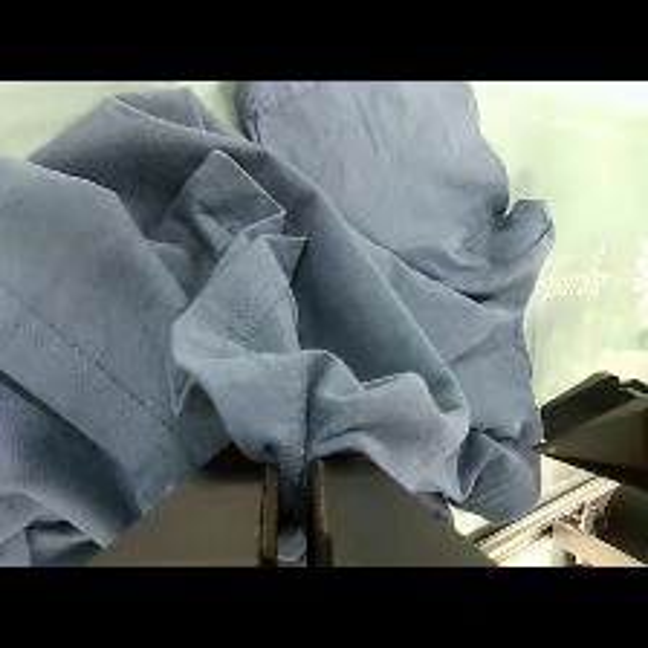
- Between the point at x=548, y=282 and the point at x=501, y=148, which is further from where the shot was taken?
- The point at x=548, y=282.
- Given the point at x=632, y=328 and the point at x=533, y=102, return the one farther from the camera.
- The point at x=632, y=328.
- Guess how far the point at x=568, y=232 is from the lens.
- 0.532 m.
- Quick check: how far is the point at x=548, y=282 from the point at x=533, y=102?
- 0.131 m.
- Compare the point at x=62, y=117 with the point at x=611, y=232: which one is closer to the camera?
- The point at x=62, y=117.
